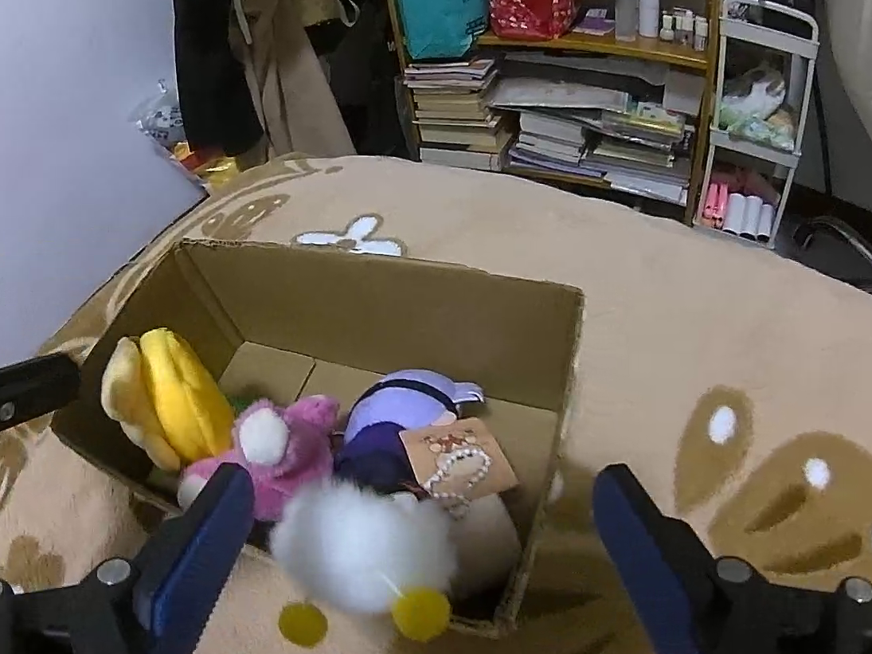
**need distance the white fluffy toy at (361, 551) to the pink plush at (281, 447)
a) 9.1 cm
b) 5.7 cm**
b

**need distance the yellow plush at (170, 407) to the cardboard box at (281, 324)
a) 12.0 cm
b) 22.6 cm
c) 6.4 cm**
a

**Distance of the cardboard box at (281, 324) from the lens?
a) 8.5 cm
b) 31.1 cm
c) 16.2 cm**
b

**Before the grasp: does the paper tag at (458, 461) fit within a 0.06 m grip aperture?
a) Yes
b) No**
a

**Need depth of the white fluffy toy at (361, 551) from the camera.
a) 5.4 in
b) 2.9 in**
a

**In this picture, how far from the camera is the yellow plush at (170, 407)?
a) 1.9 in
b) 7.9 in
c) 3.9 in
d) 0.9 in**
b

